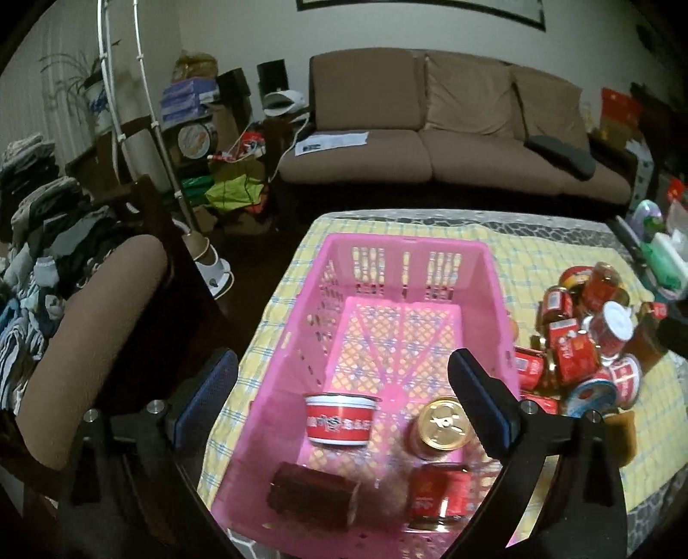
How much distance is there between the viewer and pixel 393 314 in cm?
34.4

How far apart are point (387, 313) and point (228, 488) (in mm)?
278

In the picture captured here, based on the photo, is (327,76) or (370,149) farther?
(327,76)

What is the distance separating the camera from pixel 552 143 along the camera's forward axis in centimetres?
82.6

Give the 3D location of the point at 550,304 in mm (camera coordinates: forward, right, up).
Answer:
(273, 277, -36)

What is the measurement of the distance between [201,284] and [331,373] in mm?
707

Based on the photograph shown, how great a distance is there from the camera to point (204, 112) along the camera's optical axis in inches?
46.30

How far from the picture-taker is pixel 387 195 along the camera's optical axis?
3.224 ft

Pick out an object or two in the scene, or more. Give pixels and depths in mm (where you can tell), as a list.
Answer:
- pink plastic lattice basket (494,293): 229 mm
- brown fabric sofa (452,142): 984 mm
- red-and-white round sauce tub (341,419): 197 mm
- gold-lidded glass jar (443,428)
- dark brown jar (313,499): 152 mm
- red-labelled jar (438,494): 145 mm

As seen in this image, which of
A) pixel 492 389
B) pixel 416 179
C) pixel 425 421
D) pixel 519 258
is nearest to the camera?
pixel 492 389

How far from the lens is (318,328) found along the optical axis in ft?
0.903

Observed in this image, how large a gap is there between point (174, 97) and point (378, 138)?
126.7 cm

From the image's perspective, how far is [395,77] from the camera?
3.620ft

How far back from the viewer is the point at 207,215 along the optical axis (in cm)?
134.2

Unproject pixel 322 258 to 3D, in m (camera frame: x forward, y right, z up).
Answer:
(0.299, -0.023, 0.022)

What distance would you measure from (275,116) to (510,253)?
1001 millimetres

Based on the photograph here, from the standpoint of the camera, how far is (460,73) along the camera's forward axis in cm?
97.6

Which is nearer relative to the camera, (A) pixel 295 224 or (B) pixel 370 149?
(B) pixel 370 149
